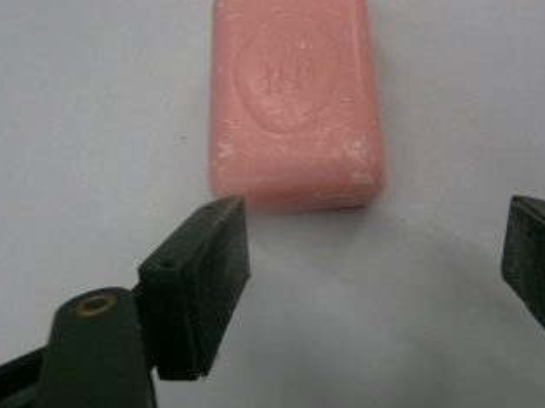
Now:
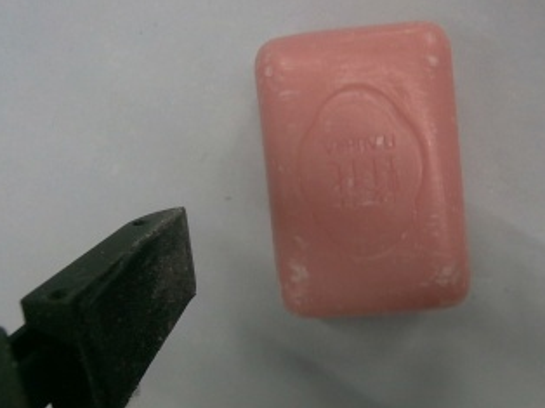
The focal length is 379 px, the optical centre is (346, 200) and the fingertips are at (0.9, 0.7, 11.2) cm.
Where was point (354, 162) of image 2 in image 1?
[281, 61]
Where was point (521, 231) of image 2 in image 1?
[444, 160]
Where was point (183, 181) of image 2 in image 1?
[147, 124]
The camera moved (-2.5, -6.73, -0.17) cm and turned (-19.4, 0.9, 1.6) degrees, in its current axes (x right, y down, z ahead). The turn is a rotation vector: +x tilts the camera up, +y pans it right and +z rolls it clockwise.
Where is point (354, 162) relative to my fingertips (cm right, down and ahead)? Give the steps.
In image 1: (281, 61)
Lens distortion: small
Corrected for the turn = (281, 61) rotated by (19.4, -0.9, -1.6) degrees = (253, -111)
Shift in y = -111 - 162 = -273 px
Pixels from centre = -111 - 200 = -311 px
Depth = (focal length * move down - pixels from centre * move ahead) / shift = (379 * (-6.73) - (-311) * (-0.17)) / (-273) = (-2550.67 - 52.87) / (-273) = -2603.54 / (-273) = 9.5 cm
Right of the camera = (x - centre x) * depth / focal length = (354 - 346) * 9.5 / 379 = 0.2 cm
Down from the camera = (y - centre y) * depth / focal length = (162 - 200) * 9.5 / 379 = -1.0 cm
Offset = (right, down, depth) - fingertips = (0.2, -1.0, 9.5) - (0.9, 0.7, 11.2) = (-0.7, -1.7, -1.7) cm
Would the fingertips close on that exact spot? no
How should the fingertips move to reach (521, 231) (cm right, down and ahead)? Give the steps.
In image 1: (444, 160)
Lens distortion: small
Corrected for the turn = (444, 160) rotated by (19.4, -0.9, -1.6) degrees = (444, 17)
Shift in y = 17 - 231 = -214 px
Pixels from centre = 17 - 200 = -183 px
Depth = (focal length * move down - pixels from centre * move ahead) / shift = (379 * (-6.73) - (-183) * (-0.17)) / (-214) = (-2550.67 - 31.11) / (-214) = -2581.78 / (-214) = 12.1 cm
Right of the camera = (x - centre x) * depth / focal length = (521 - 346) * 12.1 / 379 = 5.6 cm
Down from the camera = (y - centre y) * depth / focal length = (231 - 200) * 12.1 / 379 = 1.0 cm
Offset = (right, down, depth) - fingertips = (5.6, 1.0, 12.1) - (0.9, 0.7, 11.2) = (4.7, 0.3, 0.9) cm
Would the fingertips close on that exact spot? maybe
